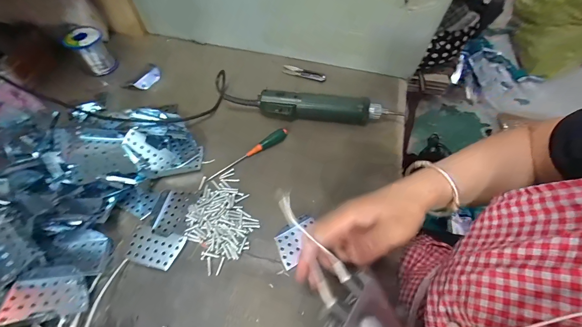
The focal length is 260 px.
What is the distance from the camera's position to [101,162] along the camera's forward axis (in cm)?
34.7

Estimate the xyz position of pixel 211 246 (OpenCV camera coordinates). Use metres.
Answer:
(-0.102, 0.107, 0.341)

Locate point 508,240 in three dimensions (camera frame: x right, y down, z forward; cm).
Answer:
(19.6, 7.0, 23.7)

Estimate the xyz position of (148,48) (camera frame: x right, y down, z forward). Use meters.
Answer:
(-0.307, -0.247, 0.566)

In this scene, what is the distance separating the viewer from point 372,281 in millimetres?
253

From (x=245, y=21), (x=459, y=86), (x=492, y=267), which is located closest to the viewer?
(x=492, y=267)

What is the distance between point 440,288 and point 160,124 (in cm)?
43.3

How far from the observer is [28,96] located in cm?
42.4

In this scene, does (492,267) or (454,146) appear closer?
(492,267)

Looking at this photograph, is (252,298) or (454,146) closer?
(252,298)

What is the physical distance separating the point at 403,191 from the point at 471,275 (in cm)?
9.2

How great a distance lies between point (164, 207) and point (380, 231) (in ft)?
0.941

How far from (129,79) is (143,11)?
16.5cm

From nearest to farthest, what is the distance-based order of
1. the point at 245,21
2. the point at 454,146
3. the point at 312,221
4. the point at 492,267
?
the point at 492,267 < the point at 312,221 < the point at 245,21 < the point at 454,146

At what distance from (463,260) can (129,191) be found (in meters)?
0.423

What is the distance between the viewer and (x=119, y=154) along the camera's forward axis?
0.369 meters

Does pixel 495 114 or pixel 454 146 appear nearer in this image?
pixel 454 146

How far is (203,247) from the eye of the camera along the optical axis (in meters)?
0.339

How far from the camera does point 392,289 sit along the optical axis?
40.7 centimetres

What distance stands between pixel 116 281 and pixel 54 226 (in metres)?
0.104

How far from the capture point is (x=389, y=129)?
0.470m

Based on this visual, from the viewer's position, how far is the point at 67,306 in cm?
28.8

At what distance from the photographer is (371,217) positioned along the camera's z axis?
0.246m
